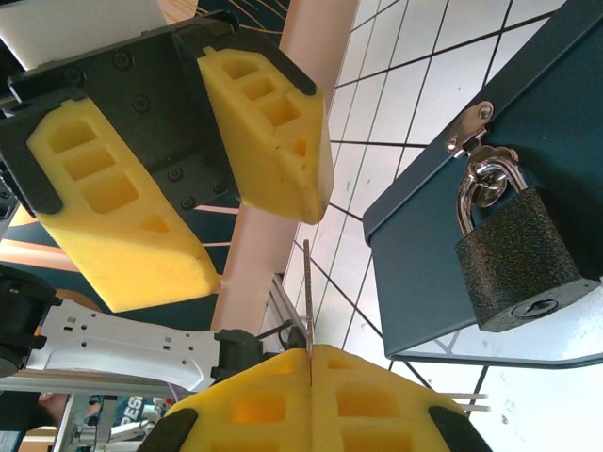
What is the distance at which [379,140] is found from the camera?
19.04 inches

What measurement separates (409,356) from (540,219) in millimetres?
91

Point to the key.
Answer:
(308, 293)

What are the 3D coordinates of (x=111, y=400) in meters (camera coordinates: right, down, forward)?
(-0.458, 0.413, 0.891)

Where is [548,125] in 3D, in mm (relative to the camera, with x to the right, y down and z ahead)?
(71, -30, 106)

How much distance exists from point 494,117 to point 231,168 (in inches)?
3.78

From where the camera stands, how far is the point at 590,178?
92 millimetres

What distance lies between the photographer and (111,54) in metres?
0.121

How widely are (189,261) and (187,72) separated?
0.082 metres

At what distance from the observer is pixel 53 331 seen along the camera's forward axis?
1.251 ft

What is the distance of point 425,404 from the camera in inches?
2.48

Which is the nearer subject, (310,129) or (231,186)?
(310,129)

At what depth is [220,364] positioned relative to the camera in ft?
1.543

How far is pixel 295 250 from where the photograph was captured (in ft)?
2.371

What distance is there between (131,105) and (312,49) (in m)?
0.669

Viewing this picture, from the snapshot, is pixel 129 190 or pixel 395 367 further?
pixel 395 367

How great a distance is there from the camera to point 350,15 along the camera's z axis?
68.6cm

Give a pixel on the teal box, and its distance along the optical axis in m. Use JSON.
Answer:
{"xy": [528, 123], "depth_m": 0.113}

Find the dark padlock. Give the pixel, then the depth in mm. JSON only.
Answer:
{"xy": [518, 259], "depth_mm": 93}

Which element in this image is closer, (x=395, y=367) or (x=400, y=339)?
(x=400, y=339)
